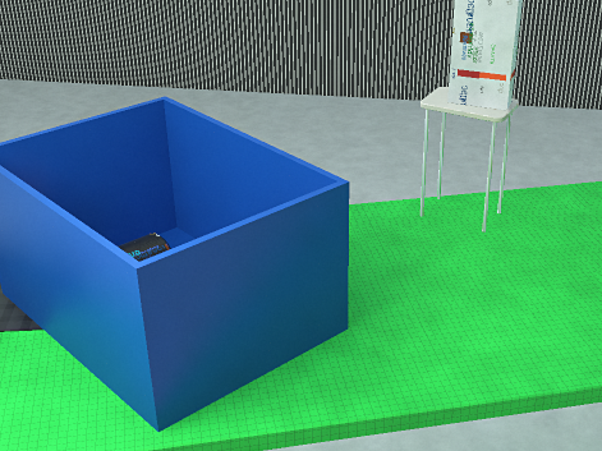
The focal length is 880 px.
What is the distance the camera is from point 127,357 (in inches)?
39.57

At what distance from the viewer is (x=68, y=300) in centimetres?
108.7

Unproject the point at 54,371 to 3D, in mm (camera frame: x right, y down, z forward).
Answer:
(-310, 184, 1119)

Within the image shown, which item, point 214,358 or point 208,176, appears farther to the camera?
point 208,176

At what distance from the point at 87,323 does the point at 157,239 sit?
8.94 inches

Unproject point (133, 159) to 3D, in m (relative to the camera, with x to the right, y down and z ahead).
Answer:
(-0.249, -0.099, 1.334)

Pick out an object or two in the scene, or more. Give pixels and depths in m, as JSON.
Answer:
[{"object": "box", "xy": [485, 47], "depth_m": 1.306}]

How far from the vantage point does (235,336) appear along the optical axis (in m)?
1.040

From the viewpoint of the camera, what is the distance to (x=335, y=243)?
3.610 ft

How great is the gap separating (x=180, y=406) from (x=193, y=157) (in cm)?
43.3

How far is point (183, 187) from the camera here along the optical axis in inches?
54.15

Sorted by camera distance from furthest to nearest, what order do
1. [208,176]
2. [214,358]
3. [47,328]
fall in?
[208,176]
[47,328]
[214,358]

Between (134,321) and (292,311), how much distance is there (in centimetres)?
21.6

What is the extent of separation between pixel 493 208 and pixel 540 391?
485 millimetres

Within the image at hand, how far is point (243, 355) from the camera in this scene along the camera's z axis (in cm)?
106.1

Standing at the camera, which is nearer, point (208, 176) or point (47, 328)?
point (47, 328)

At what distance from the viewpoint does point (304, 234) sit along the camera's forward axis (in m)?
1.056

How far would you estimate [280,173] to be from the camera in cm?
116.4
